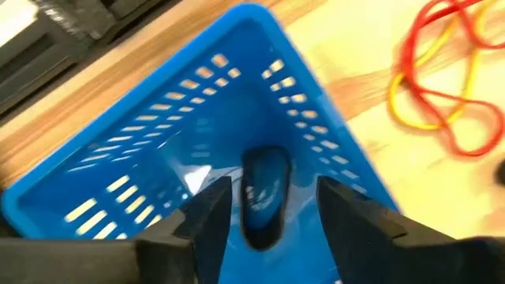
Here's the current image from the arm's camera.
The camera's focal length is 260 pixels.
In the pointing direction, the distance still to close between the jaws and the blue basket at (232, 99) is 3.5 cm.
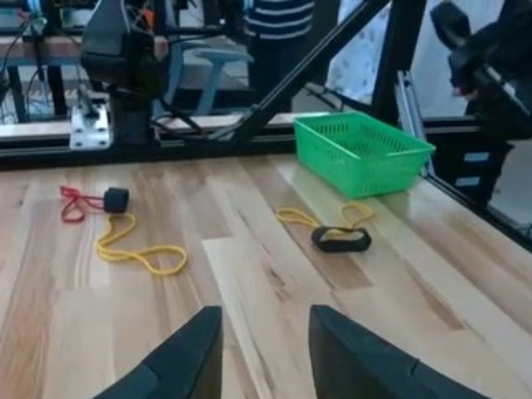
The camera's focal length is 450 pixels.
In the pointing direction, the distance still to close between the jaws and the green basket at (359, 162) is 39.0 cm.
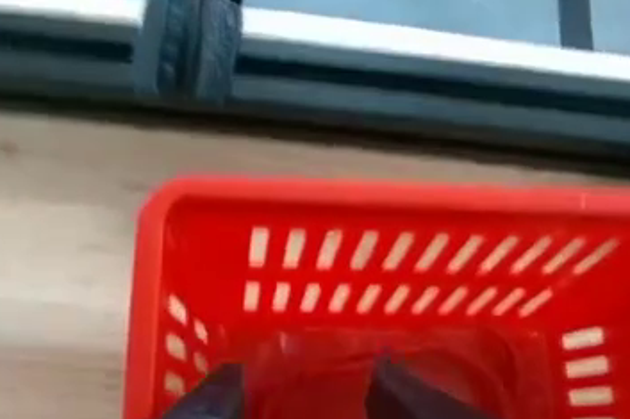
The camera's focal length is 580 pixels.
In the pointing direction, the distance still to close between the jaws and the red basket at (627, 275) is 2.0 cm.
